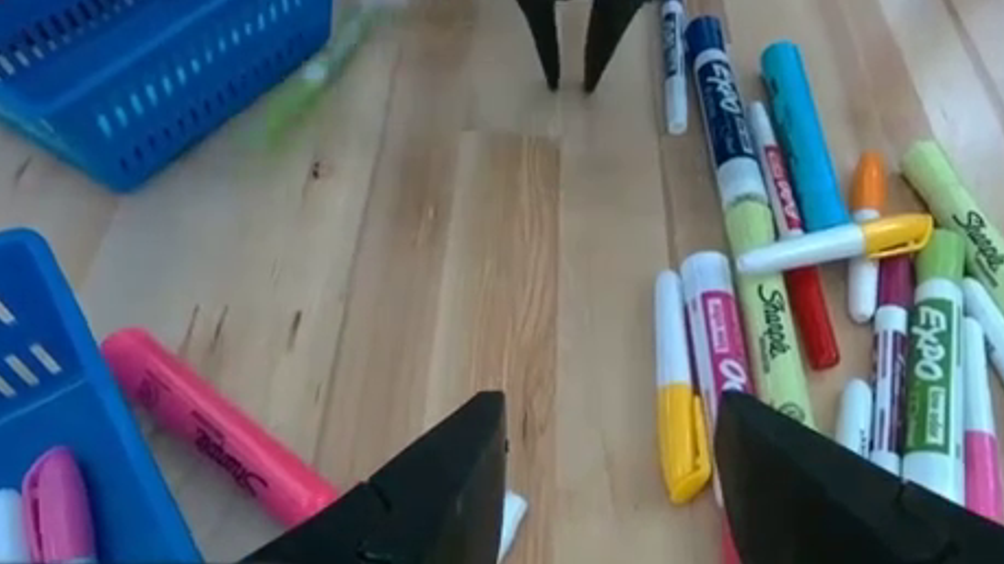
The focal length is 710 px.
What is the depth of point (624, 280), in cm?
27.2
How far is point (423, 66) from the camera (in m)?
0.335
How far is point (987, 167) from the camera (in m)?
0.321
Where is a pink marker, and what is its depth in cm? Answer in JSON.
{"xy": [193, 414], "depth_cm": 21.4}
